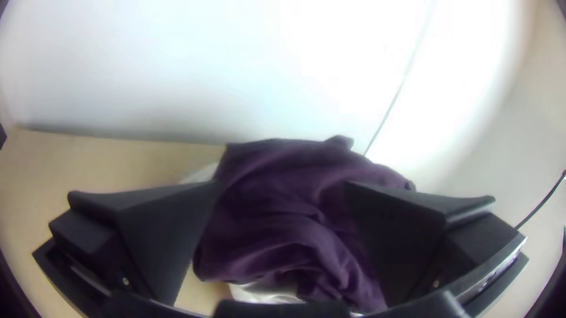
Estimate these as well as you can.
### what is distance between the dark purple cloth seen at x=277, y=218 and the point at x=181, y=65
0.40 metres

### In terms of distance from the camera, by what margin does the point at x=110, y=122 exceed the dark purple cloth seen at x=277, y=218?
0.30 metres

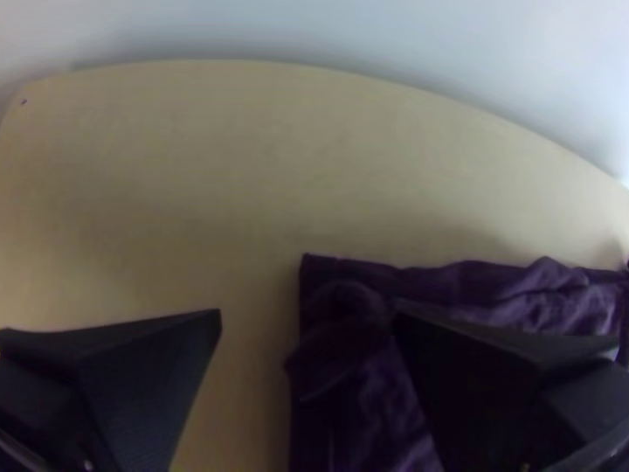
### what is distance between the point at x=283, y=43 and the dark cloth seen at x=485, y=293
0.30 metres

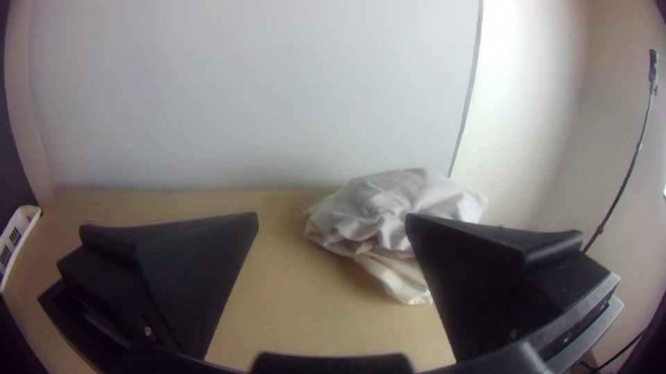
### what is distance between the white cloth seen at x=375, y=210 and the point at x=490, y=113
0.66 metres

